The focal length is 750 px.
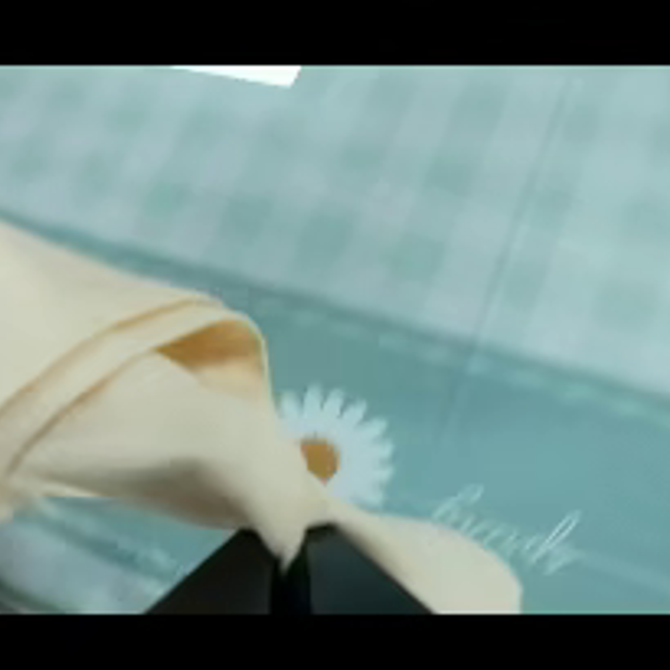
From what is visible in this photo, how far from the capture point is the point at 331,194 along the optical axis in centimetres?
64.5

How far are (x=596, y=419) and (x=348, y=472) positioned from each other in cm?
17.8

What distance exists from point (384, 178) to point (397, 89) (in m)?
0.089

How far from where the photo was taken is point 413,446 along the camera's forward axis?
1.813 feet

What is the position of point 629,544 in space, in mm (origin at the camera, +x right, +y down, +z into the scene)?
(194, 139, 506)

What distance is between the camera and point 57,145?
71.2cm

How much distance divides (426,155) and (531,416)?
0.239 metres

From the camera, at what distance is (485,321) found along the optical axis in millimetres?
578

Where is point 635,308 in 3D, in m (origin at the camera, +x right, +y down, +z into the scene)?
(0.216, -0.018, 0.563)

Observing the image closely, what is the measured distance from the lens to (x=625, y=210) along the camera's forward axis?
59.3 centimetres

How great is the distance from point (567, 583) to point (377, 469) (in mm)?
148

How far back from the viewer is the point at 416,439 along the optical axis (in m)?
0.554

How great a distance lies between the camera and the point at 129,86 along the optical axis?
28.08 inches

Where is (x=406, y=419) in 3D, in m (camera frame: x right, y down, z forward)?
(0.053, 0.063, 0.560)

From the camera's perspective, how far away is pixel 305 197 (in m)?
0.648

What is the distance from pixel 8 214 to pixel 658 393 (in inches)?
22.60

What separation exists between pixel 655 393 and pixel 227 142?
40.9 cm

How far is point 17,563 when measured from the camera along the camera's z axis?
0.539m
